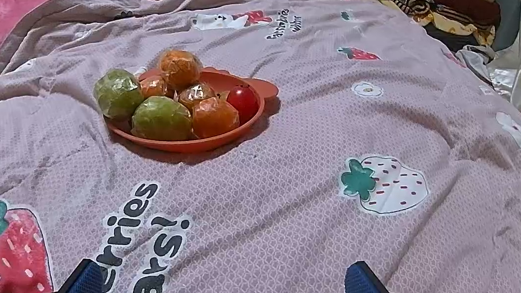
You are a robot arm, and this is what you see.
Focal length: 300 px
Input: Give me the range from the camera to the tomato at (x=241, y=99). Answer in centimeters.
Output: It's about 25.9 centimeters away.
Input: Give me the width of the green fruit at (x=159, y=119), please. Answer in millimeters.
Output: Around 48 millimeters across.
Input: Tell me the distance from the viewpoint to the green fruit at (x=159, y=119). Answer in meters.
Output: The camera is 0.236 meters from the green fruit at (x=159, y=119).
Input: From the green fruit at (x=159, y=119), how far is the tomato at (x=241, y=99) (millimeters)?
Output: The distance is about 74 millimeters.
